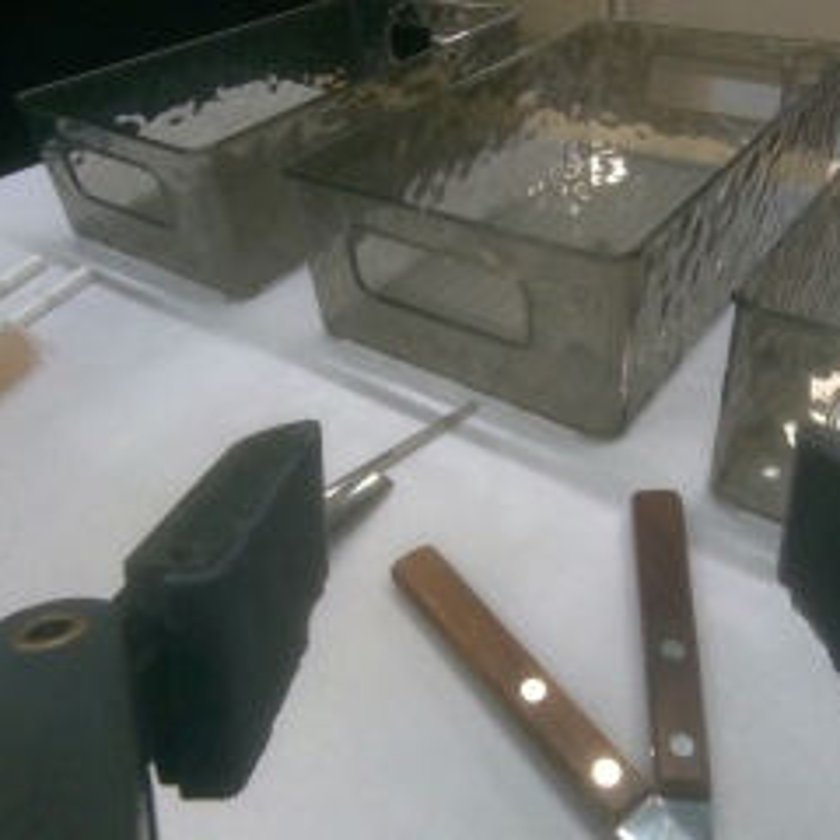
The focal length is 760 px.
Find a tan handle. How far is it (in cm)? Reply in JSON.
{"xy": [565, 736], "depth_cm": 18.6}
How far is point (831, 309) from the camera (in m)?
0.331
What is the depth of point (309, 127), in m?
0.367
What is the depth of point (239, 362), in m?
0.334
